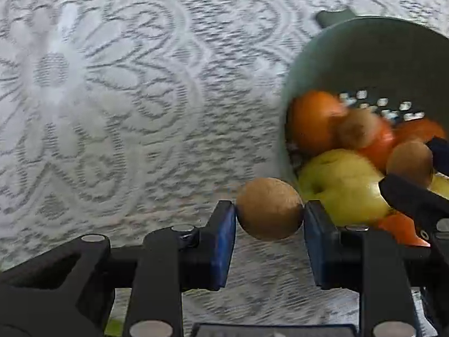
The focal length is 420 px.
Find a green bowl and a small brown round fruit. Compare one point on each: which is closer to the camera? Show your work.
Green bowl: at (411, 64), depth ≈ 32.2 cm
Small brown round fruit: at (271, 209), depth ≈ 15.0 cm
Compare the depths: 15.0 < 32.2
Closer to the camera: small brown round fruit
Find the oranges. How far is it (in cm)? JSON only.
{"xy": [317, 120], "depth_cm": 27.5}
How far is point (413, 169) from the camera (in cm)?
18.6
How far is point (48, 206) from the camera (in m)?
0.252
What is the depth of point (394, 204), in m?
0.176
